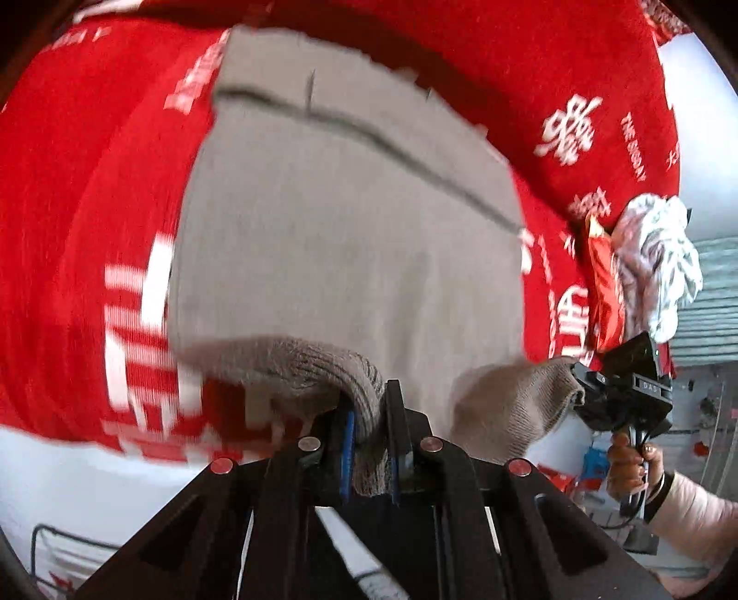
The depth of the spot at pixel (147, 381) is 0.147 meters.
The depth of the spot at pixel (231, 276) is 0.174 meters.
The depth of the spot at pixel (294, 164) is 0.203 meters.
The depth of the spot at pixel (176, 332) is 0.155 meters.
